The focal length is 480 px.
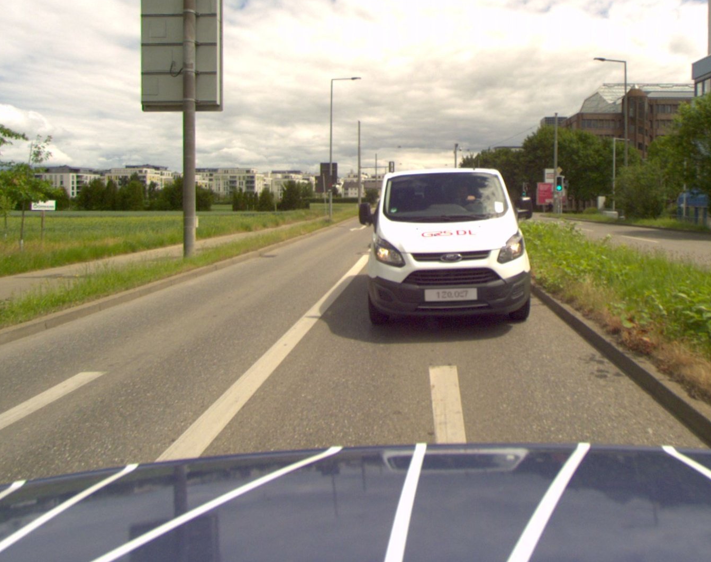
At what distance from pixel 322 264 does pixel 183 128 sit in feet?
16.9

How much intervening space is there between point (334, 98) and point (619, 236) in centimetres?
2219

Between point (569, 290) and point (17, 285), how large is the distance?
14701 mm

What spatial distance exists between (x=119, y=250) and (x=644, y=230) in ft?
76.6

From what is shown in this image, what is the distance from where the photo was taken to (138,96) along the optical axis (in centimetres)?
1327

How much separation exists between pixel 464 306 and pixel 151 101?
11.8 metres

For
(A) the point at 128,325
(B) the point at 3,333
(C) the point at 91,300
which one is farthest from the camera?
(C) the point at 91,300

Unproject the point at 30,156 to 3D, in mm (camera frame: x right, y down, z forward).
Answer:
(-12895, -5210, 20999)

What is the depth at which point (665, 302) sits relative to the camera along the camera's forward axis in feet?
16.6

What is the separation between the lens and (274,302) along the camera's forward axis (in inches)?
333

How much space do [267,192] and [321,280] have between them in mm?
63736

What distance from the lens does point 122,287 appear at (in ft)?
30.8

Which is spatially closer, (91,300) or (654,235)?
(91,300)

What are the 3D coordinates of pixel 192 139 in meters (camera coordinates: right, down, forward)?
(-4.21, -3.80, 13.06)

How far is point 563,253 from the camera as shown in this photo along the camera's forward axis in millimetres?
8965

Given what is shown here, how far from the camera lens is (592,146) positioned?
63776mm

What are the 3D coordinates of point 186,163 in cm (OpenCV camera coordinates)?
(-433, -316, 1311)

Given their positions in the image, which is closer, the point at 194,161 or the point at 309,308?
the point at 309,308

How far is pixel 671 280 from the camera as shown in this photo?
6065 mm

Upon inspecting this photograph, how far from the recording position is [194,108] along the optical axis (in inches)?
514

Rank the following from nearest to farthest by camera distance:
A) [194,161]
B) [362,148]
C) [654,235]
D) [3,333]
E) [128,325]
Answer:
[3,333] < [128,325] < [194,161] < [654,235] < [362,148]

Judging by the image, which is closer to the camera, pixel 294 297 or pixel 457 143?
pixel 294 297

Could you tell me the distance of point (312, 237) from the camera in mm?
21334
